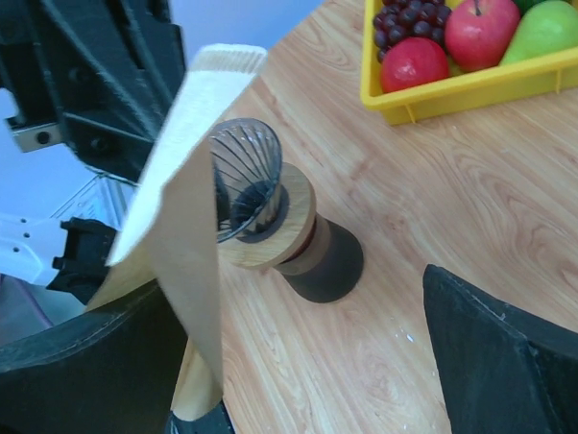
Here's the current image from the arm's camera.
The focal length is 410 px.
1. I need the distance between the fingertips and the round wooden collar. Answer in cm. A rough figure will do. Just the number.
20
